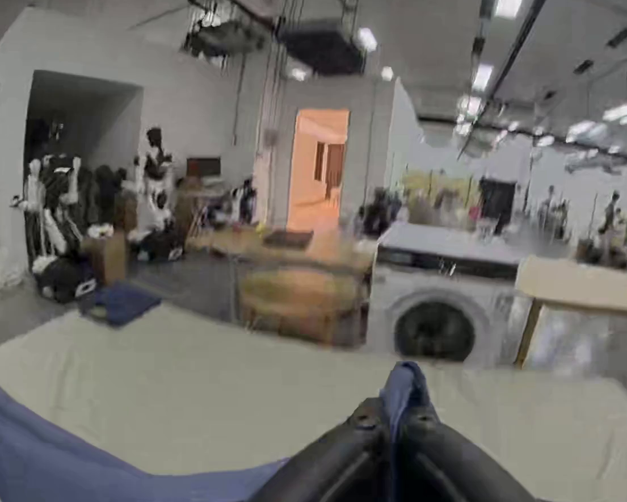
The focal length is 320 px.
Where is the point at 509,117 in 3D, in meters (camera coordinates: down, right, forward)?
(-3.380, 4.618, 6.446)

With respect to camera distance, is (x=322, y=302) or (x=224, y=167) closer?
(x=322, y=302)

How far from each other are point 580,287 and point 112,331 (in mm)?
1891

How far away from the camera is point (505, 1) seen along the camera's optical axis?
2.502 metres

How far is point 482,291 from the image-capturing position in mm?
1110

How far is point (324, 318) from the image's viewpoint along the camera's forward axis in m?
1.576

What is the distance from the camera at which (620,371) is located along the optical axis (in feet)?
4.809

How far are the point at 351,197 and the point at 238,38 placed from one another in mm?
3674

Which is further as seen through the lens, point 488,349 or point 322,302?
point 322,302

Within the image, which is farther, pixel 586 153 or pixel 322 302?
pixel 586 153

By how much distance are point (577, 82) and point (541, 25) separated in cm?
214.2

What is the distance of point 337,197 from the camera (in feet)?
20.803

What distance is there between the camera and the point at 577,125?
18.910 feet

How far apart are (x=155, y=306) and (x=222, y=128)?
5.470 meters

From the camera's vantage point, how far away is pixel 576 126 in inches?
227.39

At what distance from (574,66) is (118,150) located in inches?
398.75

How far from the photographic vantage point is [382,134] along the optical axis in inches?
228.42

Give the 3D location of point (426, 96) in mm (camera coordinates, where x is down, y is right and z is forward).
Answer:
(-3853, 2598, 7002)

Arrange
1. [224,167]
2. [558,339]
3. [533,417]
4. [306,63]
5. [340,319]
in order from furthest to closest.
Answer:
[224,167], [306,63], [558,339], [340,319], [533,417]

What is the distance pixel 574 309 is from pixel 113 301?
5.815 ft

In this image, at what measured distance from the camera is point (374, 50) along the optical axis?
23.213 ft

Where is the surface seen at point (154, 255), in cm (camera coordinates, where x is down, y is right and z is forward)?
(3.6, -187.4, 354.1)

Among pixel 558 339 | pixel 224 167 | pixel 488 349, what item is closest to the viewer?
pixel 488 349
